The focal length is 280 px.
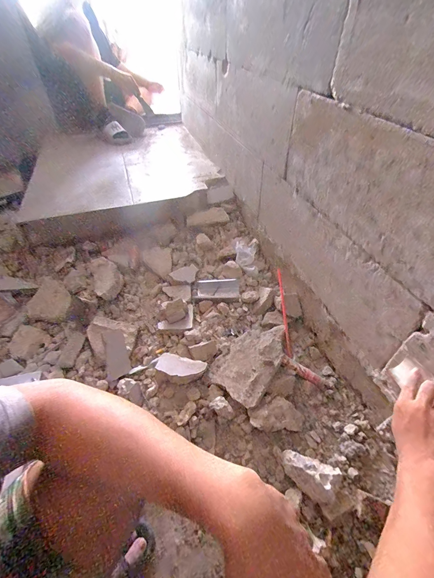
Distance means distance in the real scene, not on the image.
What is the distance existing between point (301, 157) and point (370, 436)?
0.65 m

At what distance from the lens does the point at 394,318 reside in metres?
0.48

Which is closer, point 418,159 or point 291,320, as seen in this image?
point 418,159

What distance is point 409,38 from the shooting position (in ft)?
1.18

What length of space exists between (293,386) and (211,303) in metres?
0.34

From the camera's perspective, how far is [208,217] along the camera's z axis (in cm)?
101.6

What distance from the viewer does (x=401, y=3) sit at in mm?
356

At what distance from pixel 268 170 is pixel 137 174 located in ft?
1.89

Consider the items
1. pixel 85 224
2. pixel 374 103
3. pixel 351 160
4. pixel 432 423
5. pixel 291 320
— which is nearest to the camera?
pixel 432 423

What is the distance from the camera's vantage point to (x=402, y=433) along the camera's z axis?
1.241 feet

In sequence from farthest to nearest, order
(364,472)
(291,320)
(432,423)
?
1. (291,320)
2. (364,472)
3. (432,423)

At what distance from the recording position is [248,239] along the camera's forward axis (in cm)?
95.5

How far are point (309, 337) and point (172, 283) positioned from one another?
462 mm

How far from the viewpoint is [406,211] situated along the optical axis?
0.41 metres

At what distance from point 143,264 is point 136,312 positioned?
0.23 metres

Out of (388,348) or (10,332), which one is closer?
(388,348)

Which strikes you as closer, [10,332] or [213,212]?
[10,332]

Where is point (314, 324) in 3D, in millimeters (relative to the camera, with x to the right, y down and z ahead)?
(257, 93, 724)

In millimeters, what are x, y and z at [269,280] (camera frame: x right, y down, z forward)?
(174, -27, 917)

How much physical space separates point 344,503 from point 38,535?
501 millimetres

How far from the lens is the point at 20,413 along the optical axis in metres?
0.25

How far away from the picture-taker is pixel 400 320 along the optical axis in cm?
46.5

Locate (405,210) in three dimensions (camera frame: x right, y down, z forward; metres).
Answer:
(0.282, -0.117, 0.413)
